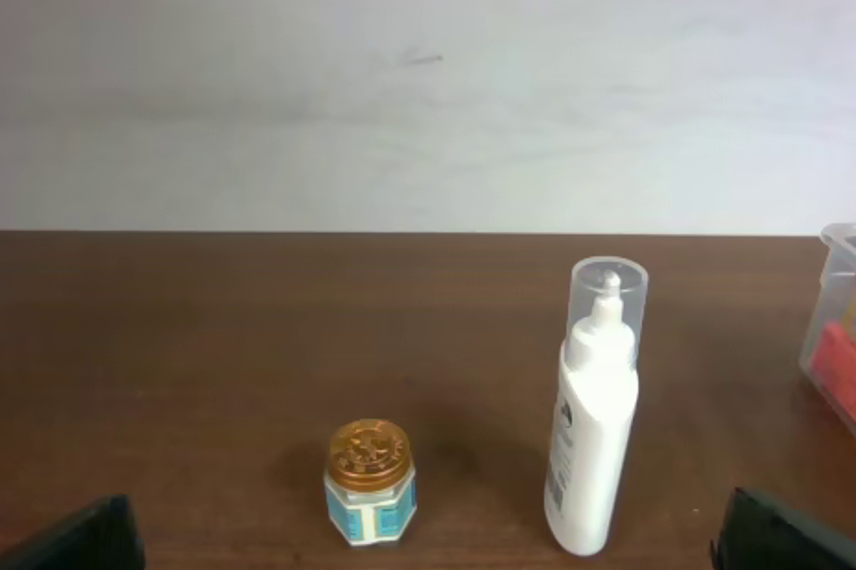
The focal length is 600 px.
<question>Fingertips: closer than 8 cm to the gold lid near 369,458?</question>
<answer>no</answer>
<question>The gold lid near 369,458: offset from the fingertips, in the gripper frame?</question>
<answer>left by 3.0 cm; down by 10.9 cm; forward by 14.6 cm</answer>
